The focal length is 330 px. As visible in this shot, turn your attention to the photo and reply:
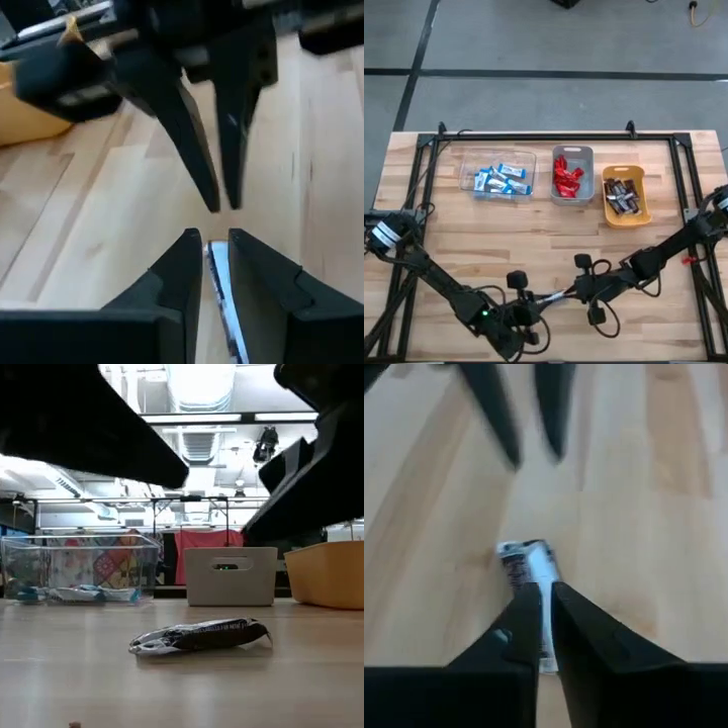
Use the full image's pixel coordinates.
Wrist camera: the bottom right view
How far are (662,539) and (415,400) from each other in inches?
8.60

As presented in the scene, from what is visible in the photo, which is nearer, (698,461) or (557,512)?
(557,512)

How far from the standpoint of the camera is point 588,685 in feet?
0.23

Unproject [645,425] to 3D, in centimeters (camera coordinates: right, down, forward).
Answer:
(7.8, -9.6, 26.6)

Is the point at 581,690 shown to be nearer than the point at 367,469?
Yes

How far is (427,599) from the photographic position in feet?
0.54

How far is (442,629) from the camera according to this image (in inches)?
6.20

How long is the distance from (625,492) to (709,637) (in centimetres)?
10.1

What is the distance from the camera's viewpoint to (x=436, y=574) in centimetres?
17.3

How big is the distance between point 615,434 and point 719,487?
83 millimetres

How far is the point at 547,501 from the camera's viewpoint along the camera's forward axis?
21.0 cm

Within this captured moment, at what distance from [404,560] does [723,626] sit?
0.17m

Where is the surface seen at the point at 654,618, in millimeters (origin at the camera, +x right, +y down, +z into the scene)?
(55, 37, 172)

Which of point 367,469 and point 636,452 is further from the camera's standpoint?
point 636,452

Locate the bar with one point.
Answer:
(525, 567)

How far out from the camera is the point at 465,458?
22.7cm

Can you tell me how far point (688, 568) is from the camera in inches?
7.54

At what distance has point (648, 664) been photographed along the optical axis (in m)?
0.06
